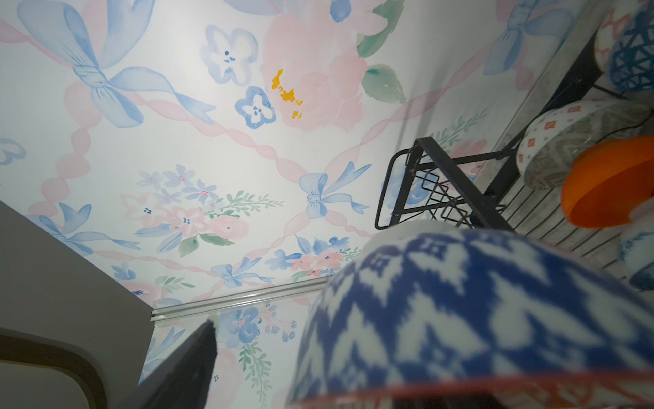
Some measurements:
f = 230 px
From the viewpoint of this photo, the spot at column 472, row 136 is forty-six centimetres away.
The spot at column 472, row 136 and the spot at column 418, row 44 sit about twenty-three centimetres from each other.
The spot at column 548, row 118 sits twenty-seven centimetres from the camera.
